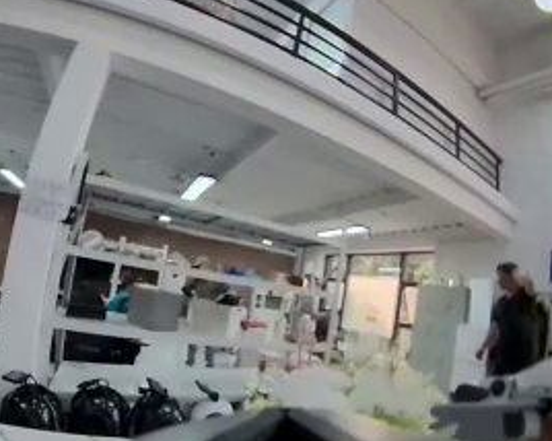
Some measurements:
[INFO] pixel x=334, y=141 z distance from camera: 251 cm
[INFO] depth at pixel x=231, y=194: 502 cm
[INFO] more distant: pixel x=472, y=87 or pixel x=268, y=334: pixel x=472, y=87
